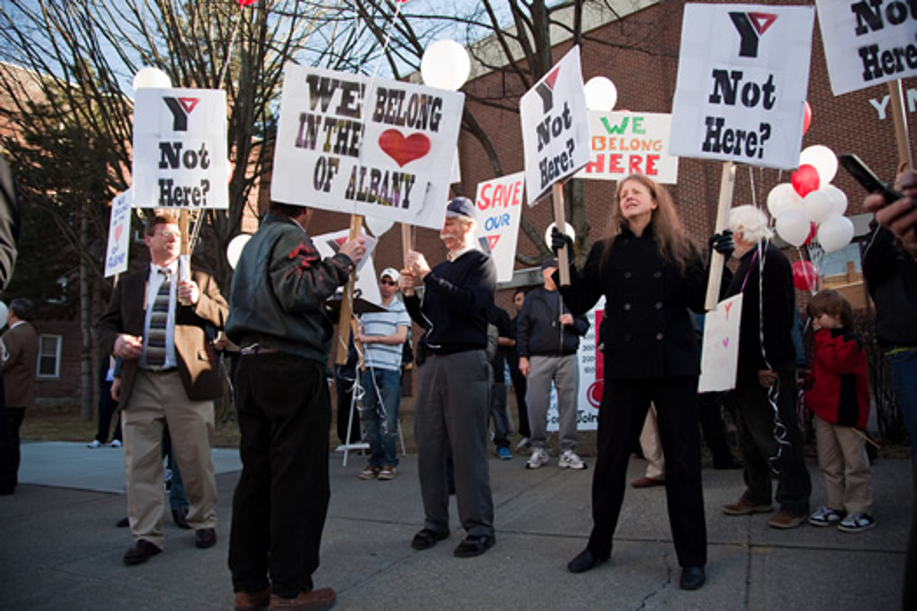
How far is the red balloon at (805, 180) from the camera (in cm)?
644.5
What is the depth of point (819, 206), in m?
6.000
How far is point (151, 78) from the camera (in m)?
6.340
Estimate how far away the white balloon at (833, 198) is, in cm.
606.6
